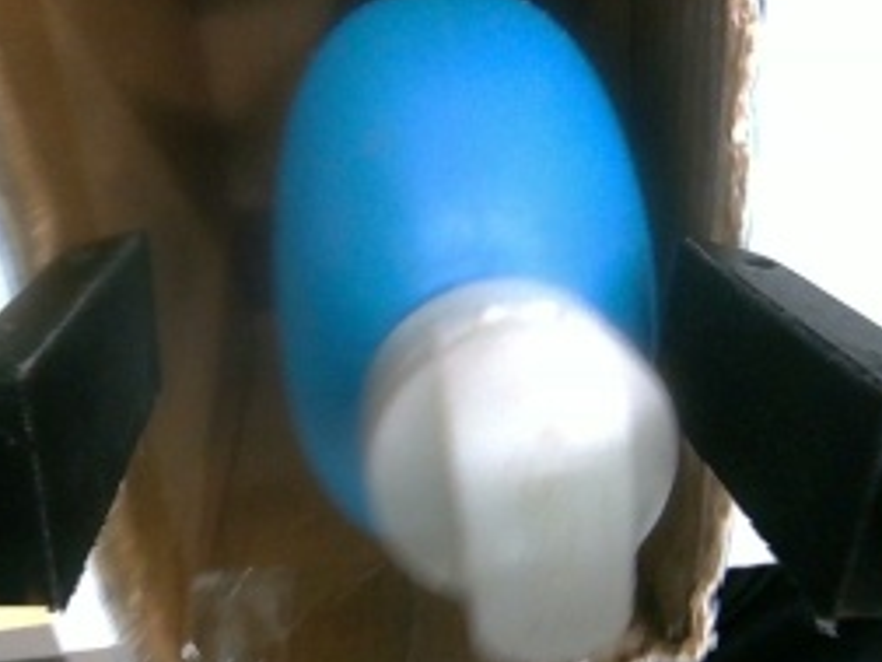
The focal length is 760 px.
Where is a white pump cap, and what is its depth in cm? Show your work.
Position in the image: (519, 432)
Edge pixels: (365, 472), (673, 472)
Size in pixels = 673 - 365 = 308 px
Actual size ≈ 3.1 cm
Depth = focal length * actual size / size in pixels = 760 * 3.1 / 308 = 7.6 cm
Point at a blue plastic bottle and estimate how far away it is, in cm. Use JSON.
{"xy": [463, 243], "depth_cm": 9.0}
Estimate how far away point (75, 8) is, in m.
0.129
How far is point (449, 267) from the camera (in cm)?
8.4
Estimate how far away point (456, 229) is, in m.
0.091
